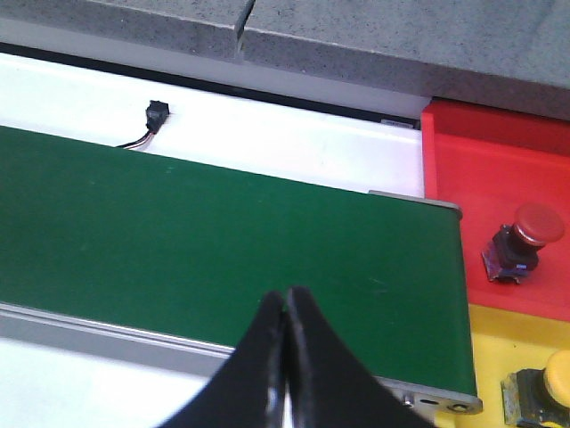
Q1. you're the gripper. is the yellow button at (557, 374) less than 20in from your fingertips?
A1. Yes.

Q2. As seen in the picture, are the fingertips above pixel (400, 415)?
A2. Yes.

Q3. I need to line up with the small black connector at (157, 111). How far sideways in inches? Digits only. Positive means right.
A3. -5.7

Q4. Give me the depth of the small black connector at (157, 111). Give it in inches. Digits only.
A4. 19.3

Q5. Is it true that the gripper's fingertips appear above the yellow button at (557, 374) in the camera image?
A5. Yes.

